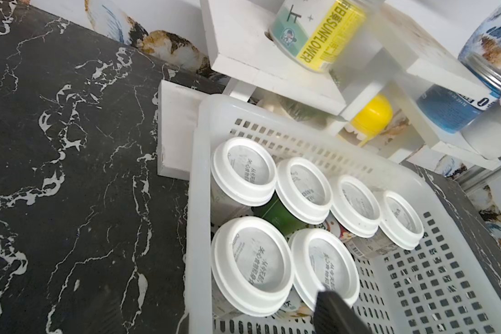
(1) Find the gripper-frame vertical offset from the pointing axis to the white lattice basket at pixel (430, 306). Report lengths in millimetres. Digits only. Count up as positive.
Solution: -242
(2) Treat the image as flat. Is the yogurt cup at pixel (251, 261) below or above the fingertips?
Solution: above
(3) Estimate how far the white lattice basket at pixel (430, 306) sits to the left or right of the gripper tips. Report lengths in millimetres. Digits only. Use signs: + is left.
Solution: -248
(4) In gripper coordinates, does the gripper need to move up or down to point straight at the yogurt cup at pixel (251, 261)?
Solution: down
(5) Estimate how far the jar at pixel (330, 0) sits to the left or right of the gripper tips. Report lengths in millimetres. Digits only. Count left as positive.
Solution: -103
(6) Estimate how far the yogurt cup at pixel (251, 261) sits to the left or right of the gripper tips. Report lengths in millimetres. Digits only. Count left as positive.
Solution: -25
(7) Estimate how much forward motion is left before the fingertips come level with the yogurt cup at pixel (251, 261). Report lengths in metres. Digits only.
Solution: 0.109
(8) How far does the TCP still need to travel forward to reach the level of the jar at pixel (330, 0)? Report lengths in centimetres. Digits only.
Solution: 24.2
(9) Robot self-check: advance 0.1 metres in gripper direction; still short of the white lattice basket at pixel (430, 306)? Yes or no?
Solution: yes
